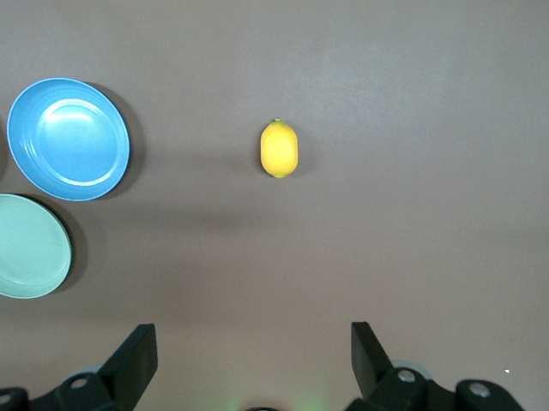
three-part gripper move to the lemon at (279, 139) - 0.7 inches right, 4.8 inches up, 13.8 inches forward
